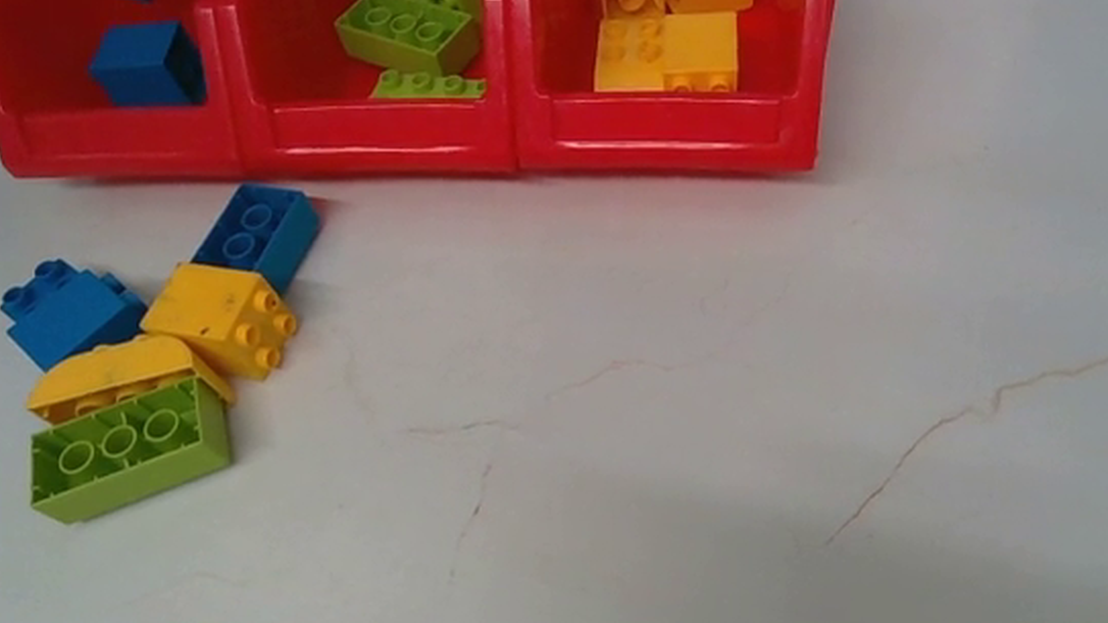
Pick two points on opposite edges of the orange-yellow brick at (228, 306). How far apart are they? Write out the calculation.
True size ~ 3.6 cm
Opposite edges: (203, 356), (248, 271)
Size in pixels = sqrt((248 - 203)**2 + (356 - 271)**2) = 96 px
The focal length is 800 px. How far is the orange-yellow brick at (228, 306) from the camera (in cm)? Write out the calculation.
Distance = focal length * true size / size in pixels = 800 * 3.6 / 96 = 30.0 cm
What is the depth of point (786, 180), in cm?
34.4
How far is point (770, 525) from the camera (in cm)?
27.0
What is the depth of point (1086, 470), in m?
0.268
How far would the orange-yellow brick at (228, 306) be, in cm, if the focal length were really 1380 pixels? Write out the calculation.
Distance = focal length * true size / size in pixels = 1380 * 3.6 / 96 = 51.8 cm
